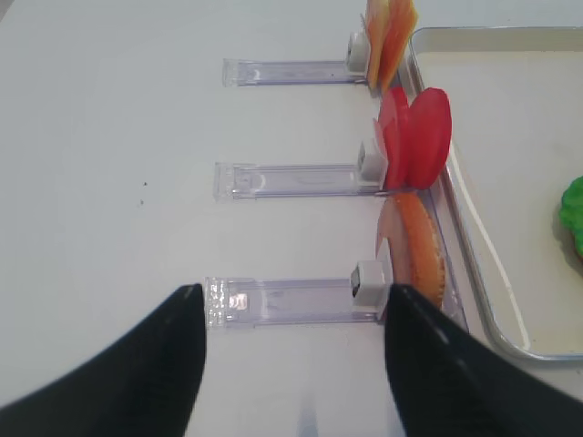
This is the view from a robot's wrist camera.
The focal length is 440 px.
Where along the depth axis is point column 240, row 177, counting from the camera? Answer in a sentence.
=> The camera is 36.2cm from point column 240, row 177.
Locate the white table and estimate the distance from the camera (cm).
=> column 110, row 182, 36.5cm
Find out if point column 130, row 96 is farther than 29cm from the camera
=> Yep
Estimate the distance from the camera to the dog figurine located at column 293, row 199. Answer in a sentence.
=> I can't see the dog figurine here.
